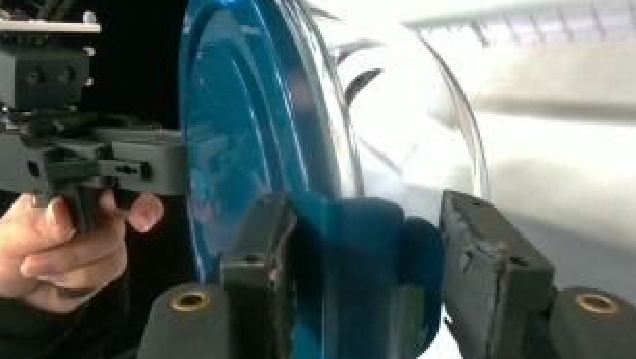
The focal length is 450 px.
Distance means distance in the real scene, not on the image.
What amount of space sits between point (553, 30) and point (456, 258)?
36.3 centimetres

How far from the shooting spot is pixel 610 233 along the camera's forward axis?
0.855 feet

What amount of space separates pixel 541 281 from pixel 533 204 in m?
0.26

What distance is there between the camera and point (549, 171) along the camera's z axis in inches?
12.27

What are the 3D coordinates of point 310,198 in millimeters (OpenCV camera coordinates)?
(-1, 4, 93)

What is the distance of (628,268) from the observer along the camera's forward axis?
10.05 inches

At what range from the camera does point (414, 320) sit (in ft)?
0.34

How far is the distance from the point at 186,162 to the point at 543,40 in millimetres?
319

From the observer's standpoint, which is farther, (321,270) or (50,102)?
(50,102)

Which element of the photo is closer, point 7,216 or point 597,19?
point 7,216

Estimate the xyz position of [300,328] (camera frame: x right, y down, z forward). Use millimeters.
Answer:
(-4, 33, 97)

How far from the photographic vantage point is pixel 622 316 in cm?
6.5

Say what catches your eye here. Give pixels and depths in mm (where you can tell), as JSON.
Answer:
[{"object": "lid", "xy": [229, 115]}, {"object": "teal clip", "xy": [350, 291], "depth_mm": 89}]

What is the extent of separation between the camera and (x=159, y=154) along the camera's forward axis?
0.21m

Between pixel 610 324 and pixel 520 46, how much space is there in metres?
0.39

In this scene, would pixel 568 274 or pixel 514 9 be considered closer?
pixel 568 274

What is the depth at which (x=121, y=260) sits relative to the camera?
11.70 inches

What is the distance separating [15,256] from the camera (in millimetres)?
266
